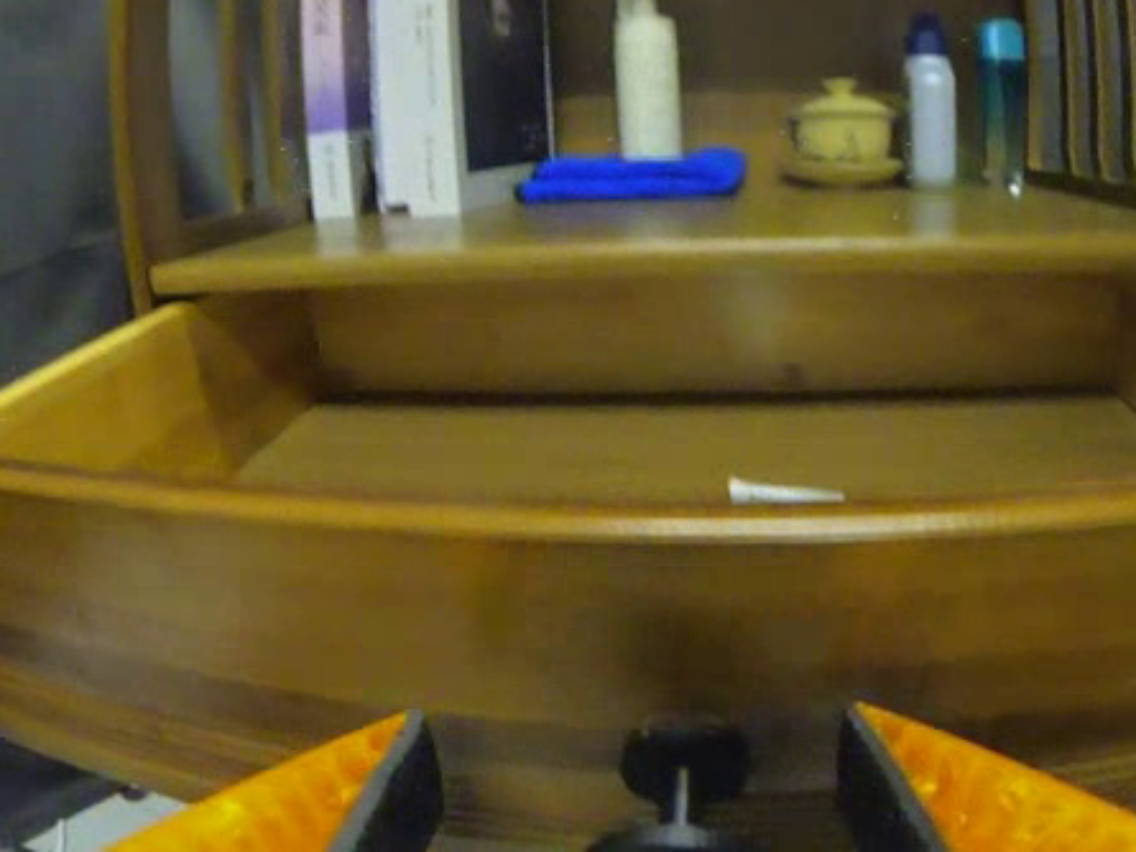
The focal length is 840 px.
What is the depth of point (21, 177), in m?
0.766
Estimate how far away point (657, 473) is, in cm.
38.5
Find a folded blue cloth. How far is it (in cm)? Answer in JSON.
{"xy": [636, 177], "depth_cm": 52.0}
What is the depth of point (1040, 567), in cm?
14.0
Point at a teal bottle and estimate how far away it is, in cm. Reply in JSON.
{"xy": [1001, 100], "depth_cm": 53.0}
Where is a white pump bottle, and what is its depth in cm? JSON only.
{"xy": [644, 62], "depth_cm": 53.1}
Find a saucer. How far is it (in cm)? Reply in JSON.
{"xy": [843, 128], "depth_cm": 51.6}
